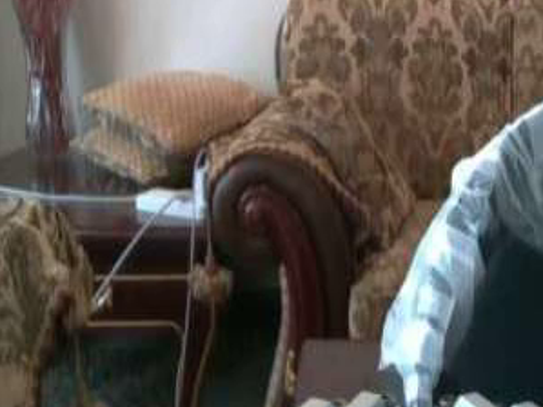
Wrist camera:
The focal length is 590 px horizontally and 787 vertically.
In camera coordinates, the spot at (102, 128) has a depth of 1.88 m.
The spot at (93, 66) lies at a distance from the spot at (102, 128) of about 0.49 m.
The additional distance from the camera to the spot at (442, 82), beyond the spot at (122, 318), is 0.31 m.
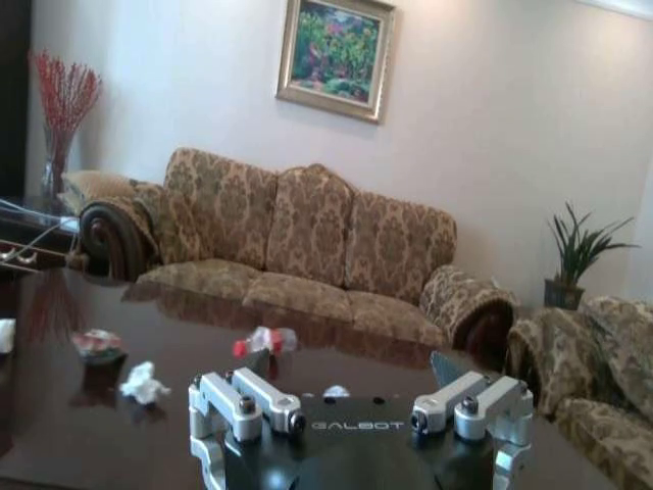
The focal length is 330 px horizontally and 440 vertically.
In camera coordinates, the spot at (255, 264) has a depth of 2.24 m.
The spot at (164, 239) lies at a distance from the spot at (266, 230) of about 0.67 m.
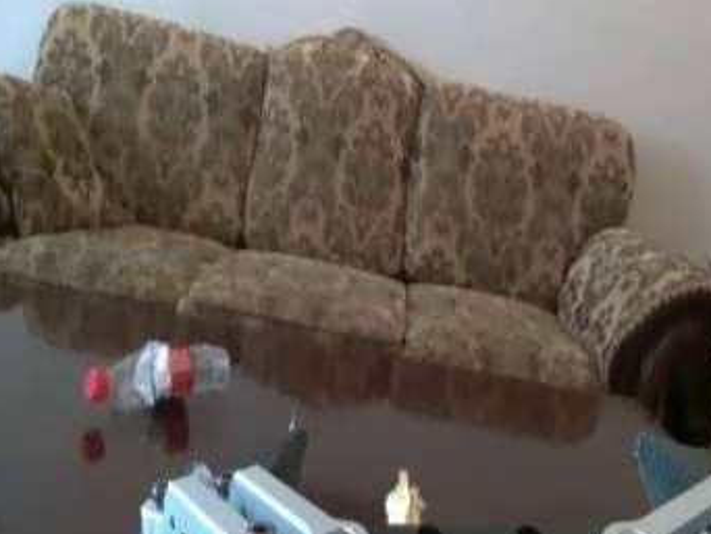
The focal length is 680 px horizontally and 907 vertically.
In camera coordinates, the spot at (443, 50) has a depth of 2.56 m.
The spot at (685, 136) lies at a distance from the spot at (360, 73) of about 1.28 m.
